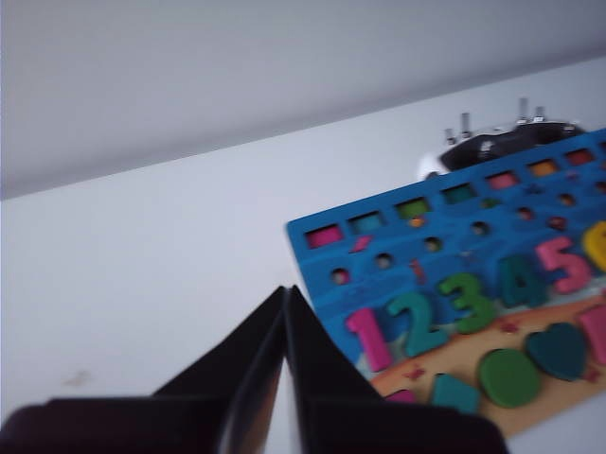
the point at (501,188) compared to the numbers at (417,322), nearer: numbers at (417,322)
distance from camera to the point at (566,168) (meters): 0.364
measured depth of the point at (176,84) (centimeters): 49.0
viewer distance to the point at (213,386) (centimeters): 7.0
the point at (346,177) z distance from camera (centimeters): 47.7
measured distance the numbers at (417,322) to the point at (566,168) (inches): 7.9
